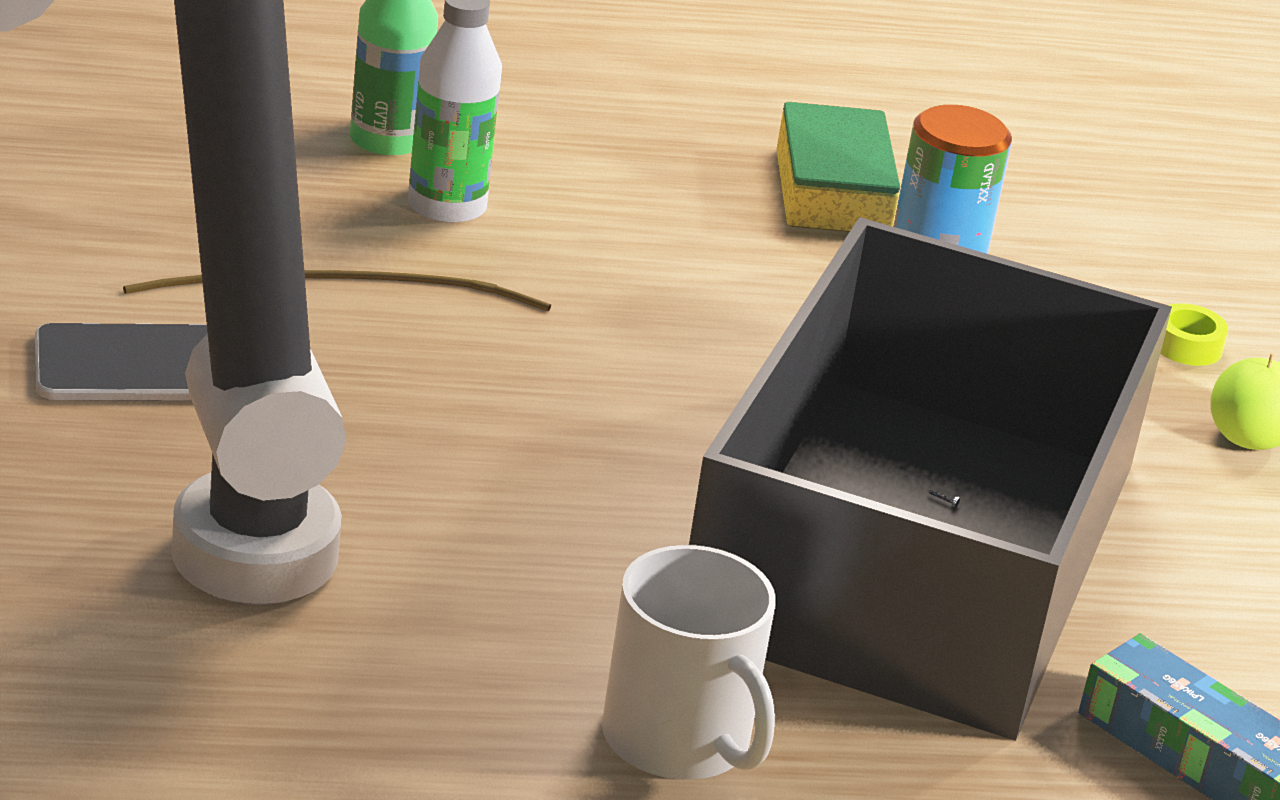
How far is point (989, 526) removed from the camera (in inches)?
71.82

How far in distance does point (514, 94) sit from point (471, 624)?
0.64 m

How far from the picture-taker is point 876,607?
64.91 inches

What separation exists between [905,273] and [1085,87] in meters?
0.52

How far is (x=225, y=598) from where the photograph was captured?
1673mm

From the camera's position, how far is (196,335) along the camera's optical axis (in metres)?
1.88

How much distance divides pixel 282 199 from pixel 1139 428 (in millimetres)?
595

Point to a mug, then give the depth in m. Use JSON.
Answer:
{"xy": [689, 678], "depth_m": 1.561}

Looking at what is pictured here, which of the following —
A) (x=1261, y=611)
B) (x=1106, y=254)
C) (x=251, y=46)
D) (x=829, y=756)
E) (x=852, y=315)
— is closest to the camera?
(x=251, y=46)

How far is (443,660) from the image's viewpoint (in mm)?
1658

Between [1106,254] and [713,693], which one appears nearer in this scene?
[713,693]

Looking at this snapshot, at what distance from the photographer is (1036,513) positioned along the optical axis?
1.84 m

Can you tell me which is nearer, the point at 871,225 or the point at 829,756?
the point at 829,756

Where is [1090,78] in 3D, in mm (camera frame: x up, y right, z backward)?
(250, 351, -2359)

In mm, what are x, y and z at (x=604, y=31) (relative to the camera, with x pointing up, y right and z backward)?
(283, -27, -2324)

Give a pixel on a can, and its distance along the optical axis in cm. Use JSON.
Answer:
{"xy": [954, 175], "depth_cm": 198.2}

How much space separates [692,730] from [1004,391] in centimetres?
41.6

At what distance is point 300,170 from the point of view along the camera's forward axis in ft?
6.85

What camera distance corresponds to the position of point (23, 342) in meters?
1.87
